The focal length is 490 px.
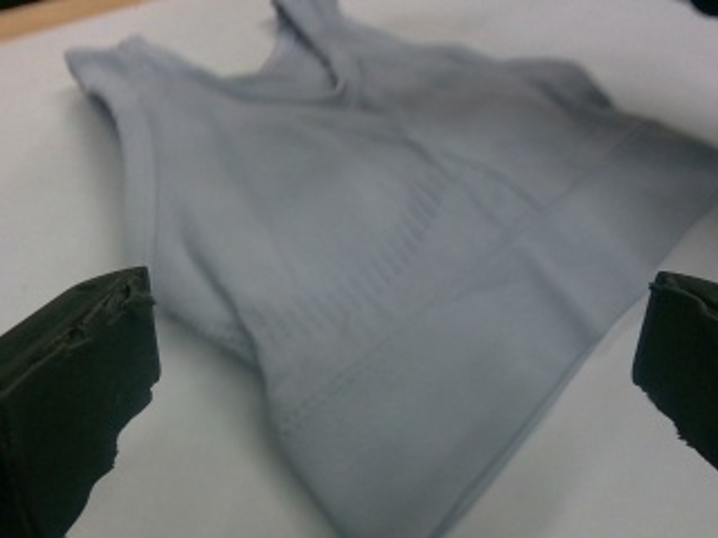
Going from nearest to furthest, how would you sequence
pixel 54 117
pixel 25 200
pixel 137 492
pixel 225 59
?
pixel 137 492, pixel 25 200, pixel 54 117, pixel 225 59

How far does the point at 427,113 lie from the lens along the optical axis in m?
0.29

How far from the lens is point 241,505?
160 millimetres

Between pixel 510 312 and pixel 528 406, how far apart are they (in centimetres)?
4.4

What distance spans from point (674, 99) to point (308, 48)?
10.27 inches

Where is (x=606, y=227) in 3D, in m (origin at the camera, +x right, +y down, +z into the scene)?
(0.124, -0.021, 0.246)

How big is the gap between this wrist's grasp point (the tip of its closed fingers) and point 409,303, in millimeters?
94

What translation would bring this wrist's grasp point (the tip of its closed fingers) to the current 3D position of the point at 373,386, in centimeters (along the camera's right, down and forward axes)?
(-0.2, 3.7, 7.1)

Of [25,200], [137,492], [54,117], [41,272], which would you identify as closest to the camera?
[137,492]

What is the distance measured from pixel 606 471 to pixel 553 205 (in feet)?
0.43

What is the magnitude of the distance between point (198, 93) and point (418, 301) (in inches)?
5.69

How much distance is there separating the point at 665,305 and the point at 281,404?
4.76 inches

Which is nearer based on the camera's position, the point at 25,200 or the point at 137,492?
the point at 137,492

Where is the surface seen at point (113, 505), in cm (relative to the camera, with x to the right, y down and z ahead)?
(-8.1, 7.8, 15.7)

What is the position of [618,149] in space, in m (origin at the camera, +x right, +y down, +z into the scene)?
(0.150, -0.070, 0.283)

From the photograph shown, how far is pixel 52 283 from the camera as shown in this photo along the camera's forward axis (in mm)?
211

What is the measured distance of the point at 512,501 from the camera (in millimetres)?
167

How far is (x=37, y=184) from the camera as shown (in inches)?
9.82

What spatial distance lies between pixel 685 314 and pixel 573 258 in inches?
6.72

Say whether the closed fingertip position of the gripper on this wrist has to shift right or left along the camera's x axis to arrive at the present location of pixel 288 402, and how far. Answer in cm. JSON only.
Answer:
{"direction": "left", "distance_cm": 3.2}

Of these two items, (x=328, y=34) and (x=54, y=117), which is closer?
(x=54, y=117)

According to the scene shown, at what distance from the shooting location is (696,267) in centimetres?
24.3

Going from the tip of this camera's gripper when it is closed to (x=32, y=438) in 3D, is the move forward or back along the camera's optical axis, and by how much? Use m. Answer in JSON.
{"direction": "back", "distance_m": 0.055}

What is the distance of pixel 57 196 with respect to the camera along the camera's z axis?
0.25 meters

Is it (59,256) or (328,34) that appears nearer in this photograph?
(59,256)

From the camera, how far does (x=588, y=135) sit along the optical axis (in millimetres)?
286

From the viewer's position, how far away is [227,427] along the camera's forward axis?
17.7cm
